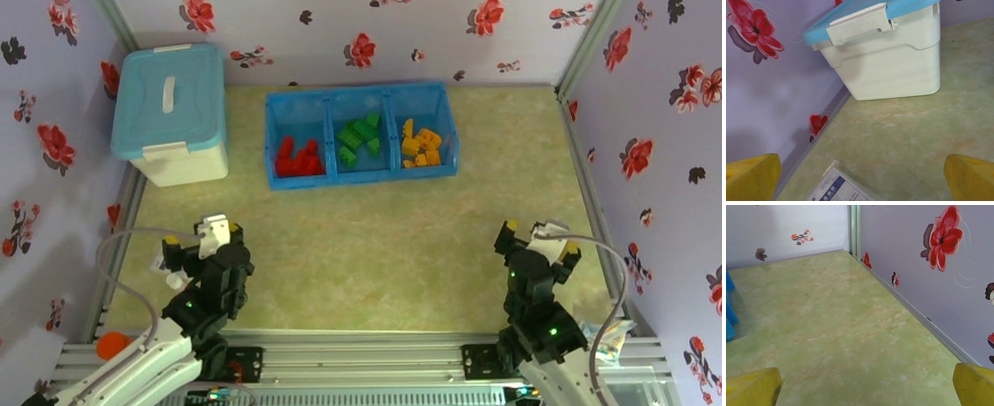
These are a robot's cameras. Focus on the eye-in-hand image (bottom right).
the spot at pixel [932, 252] vs the spot at pixel [865, 367] nearer camera = the spot at pixel [865, 367]
the spot at pixel [729, 309] observed depth = 31 centimetres
the spot at pixel [733, 300] z-depth = 40 centimetres
dist the spot at pixel [838, 393] to the spot at pixel [932, 252] = 32 centimetres
spatial distance the spot at pixel [733, 300] to the spot at pixel [865, 367] = 34 centimetres
the spot at pixel [978, 231] observed depth = 27 centimetres
